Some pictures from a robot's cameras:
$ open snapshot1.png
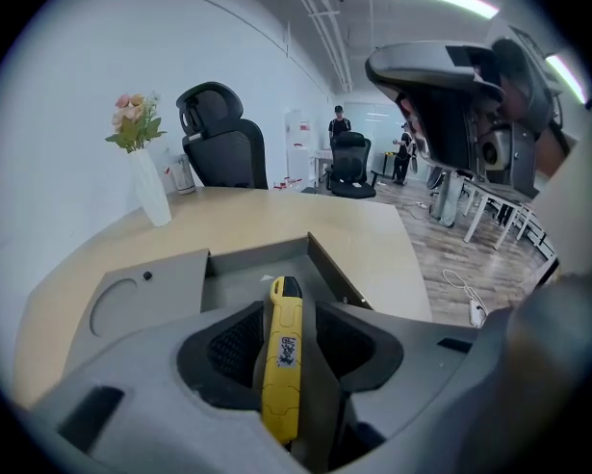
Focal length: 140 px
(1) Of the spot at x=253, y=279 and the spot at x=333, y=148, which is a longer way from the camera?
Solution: The spot at x=333, y=148 sits farther back.
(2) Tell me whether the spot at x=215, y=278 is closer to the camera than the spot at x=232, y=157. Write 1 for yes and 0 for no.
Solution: 1
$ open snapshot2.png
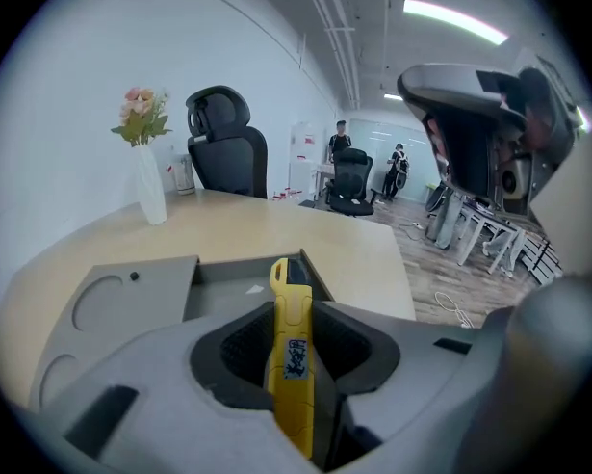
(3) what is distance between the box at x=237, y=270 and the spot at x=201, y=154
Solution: About 0.651 m.
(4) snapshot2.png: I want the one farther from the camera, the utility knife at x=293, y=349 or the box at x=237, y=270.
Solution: Farther: the box
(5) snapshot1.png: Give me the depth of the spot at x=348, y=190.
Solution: I'd say 1.492 m.
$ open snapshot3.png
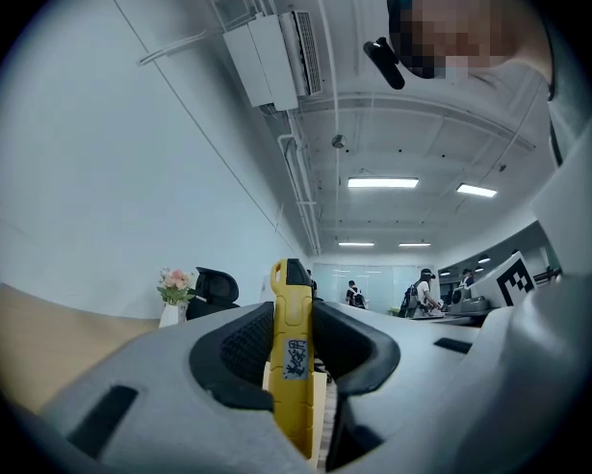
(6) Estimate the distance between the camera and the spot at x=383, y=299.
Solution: Maybe 4.564 m.
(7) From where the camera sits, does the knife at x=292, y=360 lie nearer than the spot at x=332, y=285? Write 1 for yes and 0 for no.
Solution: 1
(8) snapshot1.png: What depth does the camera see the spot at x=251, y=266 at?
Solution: 0.194 m, roughly.
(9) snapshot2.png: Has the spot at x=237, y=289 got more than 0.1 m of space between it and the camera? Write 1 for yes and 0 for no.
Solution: 1
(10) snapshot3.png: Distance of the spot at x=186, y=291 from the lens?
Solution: 0.479 m from the camera.
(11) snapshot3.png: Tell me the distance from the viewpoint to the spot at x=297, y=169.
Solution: It's roughly 2.112 m from the lens.
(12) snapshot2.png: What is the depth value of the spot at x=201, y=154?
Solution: The camera is 0.530 m from the spot at x=201, y=154.
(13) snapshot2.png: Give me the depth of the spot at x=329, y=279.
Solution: It's roughly 0.207 m from the lens.
